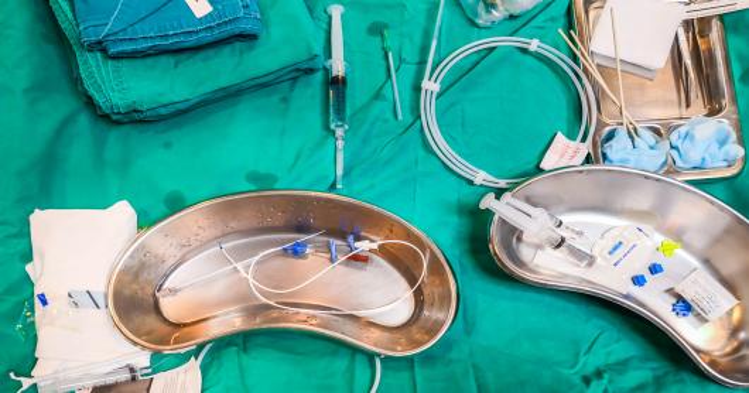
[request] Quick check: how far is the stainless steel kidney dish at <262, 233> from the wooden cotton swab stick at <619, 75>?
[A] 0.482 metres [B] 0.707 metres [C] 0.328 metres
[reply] [C]
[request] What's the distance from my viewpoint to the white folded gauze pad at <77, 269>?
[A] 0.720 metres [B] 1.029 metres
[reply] [A]
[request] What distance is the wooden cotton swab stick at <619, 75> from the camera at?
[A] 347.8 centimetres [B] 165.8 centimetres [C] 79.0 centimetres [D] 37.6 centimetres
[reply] [C]
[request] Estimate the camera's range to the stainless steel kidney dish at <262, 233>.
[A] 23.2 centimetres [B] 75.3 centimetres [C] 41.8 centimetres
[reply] [B]
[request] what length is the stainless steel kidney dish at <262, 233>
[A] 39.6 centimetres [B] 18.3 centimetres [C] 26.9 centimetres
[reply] [C]
